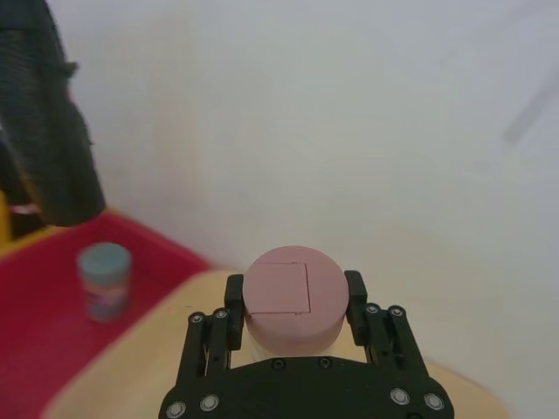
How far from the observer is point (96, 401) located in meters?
0.281

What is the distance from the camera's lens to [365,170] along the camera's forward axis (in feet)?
1.009

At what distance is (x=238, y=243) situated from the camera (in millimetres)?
419

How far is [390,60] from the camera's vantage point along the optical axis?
265 mm

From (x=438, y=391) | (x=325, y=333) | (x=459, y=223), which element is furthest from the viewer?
(x=459, y=223)

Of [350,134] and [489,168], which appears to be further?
[350,134]

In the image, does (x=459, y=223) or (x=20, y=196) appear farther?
(x=20, y=196)

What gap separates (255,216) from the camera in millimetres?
390

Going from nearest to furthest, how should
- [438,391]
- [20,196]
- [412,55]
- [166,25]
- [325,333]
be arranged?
[438,391]
[325,333]
[412,55]
[166,25]
[20,196]

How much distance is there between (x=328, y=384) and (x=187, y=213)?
37.1cm

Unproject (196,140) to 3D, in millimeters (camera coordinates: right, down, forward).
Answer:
(-96, -78, 387)

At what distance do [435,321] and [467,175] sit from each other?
14.7cm

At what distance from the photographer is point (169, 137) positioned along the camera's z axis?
405 millimetres

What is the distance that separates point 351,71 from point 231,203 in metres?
0.197

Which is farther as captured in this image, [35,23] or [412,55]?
[412,55]

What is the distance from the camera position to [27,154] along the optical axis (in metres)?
0.218

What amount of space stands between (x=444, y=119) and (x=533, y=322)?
18.8 centimetres

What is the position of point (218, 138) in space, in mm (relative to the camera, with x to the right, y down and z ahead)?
(-67, -77, 371)

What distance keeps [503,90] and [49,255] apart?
1.590 ft

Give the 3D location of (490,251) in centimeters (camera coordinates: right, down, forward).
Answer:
(17.4, 3.5, 28.4)

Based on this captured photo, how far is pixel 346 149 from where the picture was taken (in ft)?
1.013

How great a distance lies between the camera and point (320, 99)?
302 millimetres

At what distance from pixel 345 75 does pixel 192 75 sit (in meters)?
0.162
